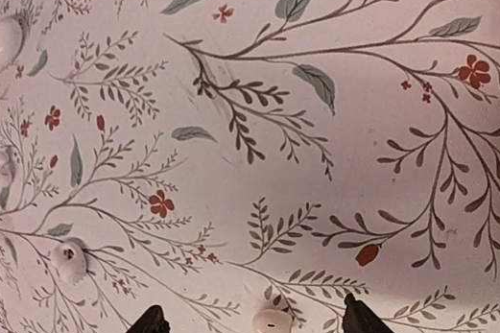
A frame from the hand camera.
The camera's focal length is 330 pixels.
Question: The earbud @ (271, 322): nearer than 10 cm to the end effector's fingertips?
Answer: Yep.

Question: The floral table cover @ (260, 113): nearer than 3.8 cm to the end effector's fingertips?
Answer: Nope.

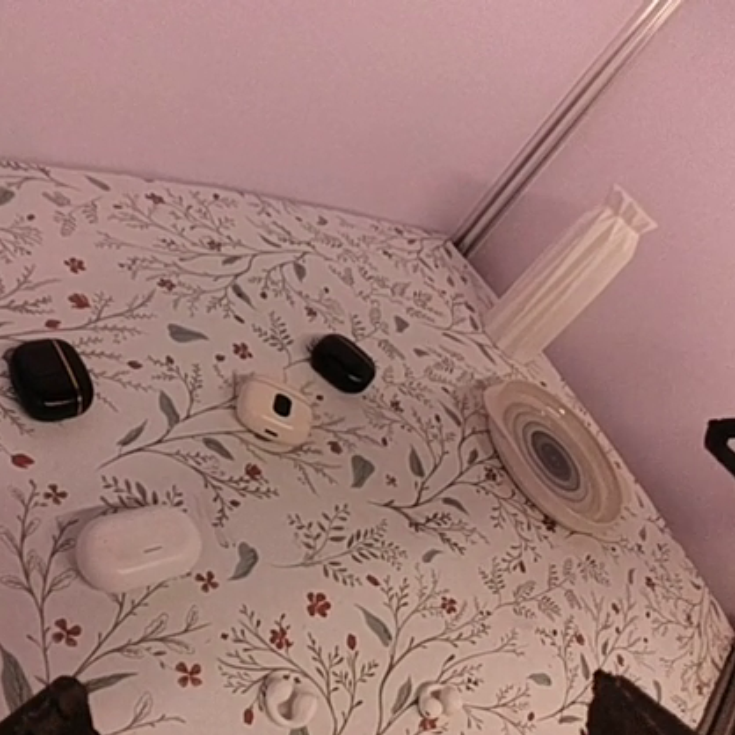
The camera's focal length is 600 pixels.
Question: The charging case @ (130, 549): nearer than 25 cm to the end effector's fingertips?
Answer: Yep.

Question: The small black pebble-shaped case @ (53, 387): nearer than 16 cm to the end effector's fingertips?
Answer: Nope.

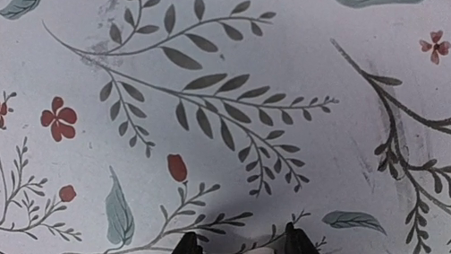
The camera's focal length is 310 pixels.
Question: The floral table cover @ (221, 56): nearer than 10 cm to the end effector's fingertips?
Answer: Yep.

